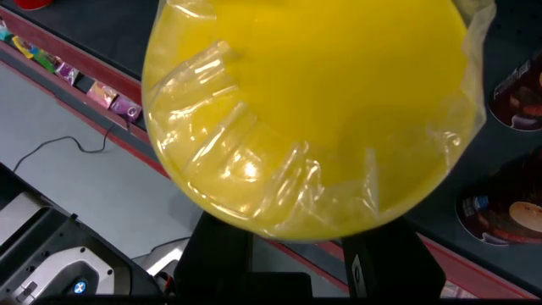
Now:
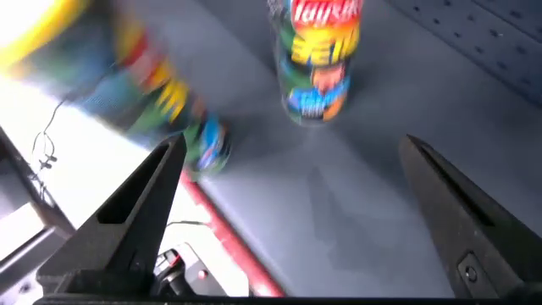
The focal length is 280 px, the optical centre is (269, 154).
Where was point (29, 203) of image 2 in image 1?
[21, 194]
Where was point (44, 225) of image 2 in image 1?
[41, 207]
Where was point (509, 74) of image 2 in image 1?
out of view
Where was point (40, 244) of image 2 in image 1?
[40, 224]
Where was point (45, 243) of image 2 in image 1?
[44, 223]
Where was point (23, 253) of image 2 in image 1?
[25, 235]
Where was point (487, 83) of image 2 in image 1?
out of view
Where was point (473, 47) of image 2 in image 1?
out of view
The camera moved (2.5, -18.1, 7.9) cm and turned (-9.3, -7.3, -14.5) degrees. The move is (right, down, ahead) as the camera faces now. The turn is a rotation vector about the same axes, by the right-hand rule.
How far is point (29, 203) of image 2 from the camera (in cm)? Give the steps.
Match in image 1: (21, 194)
Lens distortion: small
With the camera's turn undone = (21, 194) rotated by (9.3, 7.3, 14.5) degrees = (80, 94)
Disparity in y = 94 − 203 = -109 px
Pixels from centre = 94 − 154 = -60 px
Depth = (focal length × move down − pixels from centre × move ahead) ÷ disparity = (280 × (-18.1) − (-60) × 7.9) ÷ (-109) = (-5068 − (-474)) ÷ (-109) = -4594 ÷ (-109) = 42.1 cm
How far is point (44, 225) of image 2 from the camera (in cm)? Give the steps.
Match in image 1: (41, 207)
Lens distortion: small
With the camera's turn undone = (41, 207) rotated by (9.3, 7.3, 14.5) degrees = (95, 110)
Disparity in y = 110 − 225 = -115 px
Pixels from centre = 110 − 154 = -44 px
Depth = (focal length × move down − pixels from centre × move ahead) ÷ disparity = (280 × (-18.1) − (-44) × 7.9) ÷ (-115) = (-5068 − (-347.6)) ÷ (-115) = -4720.4 ÷ (-115) = 41.0 cm
